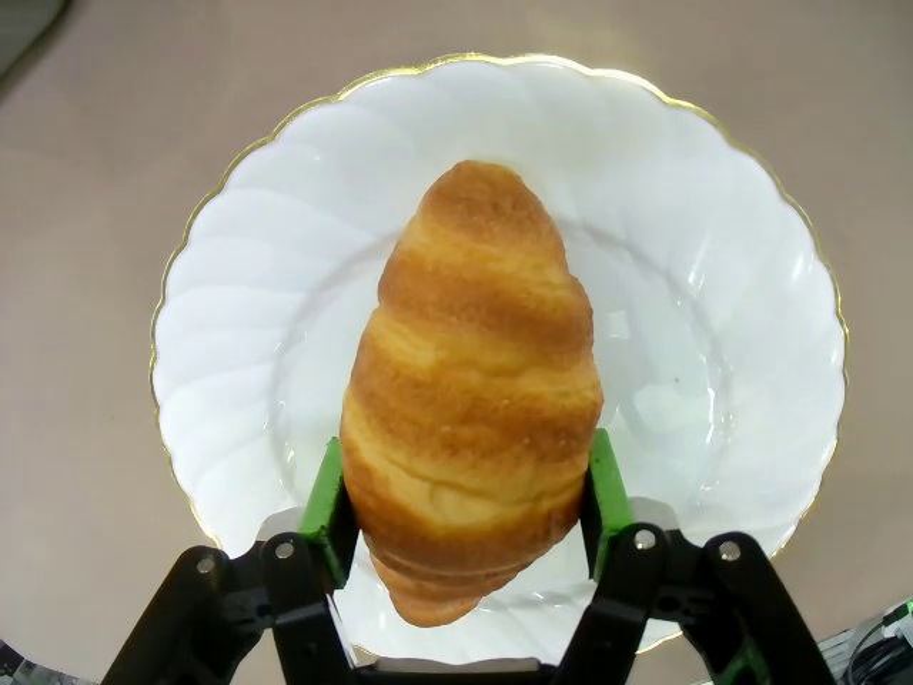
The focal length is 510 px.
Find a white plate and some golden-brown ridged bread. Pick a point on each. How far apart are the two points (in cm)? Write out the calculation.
White plate: at (695, 260), depth ≈ 11.9 cm
Golden-brown ridged bread: at (474, 403), depth ≈ 10.5 cm
Offset in the image plane ≈ 6.6 cm
Depth offset = 11.9 − 10.5 = 1.4 cm
Total distance = √(offset in the image plane² + depth offset²) = √(6.6² + 1.4²) = 6.7 cm
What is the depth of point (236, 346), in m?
0.141
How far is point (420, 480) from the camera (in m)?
0.109
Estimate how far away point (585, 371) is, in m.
0.113
